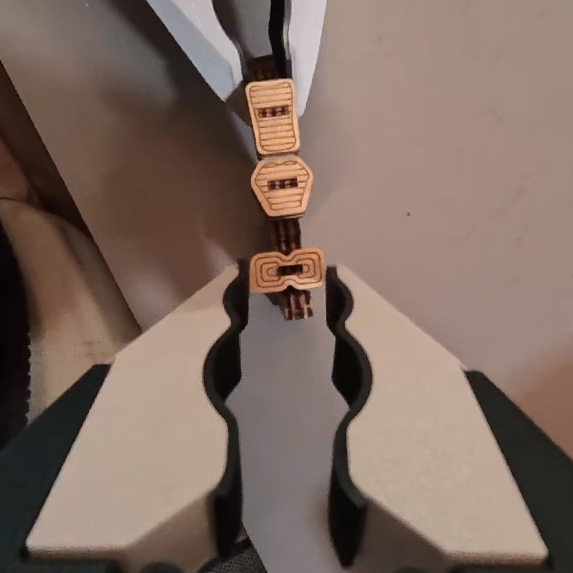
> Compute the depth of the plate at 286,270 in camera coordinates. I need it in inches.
I'd estimate 6.2 inches.
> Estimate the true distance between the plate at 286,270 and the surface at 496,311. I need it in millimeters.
Just about 90 millimeters.
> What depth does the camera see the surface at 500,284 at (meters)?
About 0.193 meters from the camera.
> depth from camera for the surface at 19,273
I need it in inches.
Estimated at 9.8 inches.
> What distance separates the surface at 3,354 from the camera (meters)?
Approximately 0.230 meters.
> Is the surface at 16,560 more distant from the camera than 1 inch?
yes
